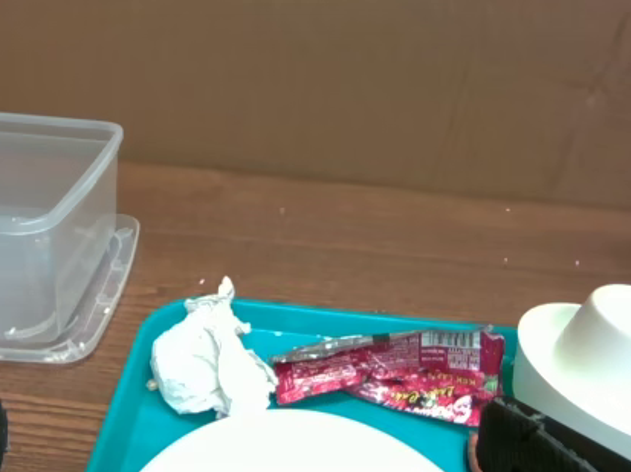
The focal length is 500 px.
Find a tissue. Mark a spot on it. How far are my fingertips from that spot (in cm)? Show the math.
Where the fingertips would meet: pixel (239, 415), depth ≈ 9.5 cm
Tissue: pixel (214, 376), depth ≈ 28.5 cm
Ahead = object depth - fingertip depth = 28.5 - 9.5 = 19.0 cm
Right of the fingertips ≈ -1.6 cm
Down from the fingertips ≈ 4.5 cm
Total distance = sqrt(ahead^2 + right^2 + down^2) = sqrt(19.0^2 + (-1.6)^2 + 4.5^2) = 19.6 cm
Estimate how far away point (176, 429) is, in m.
0.283
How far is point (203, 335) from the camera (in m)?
0.295
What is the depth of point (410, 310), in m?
0.399
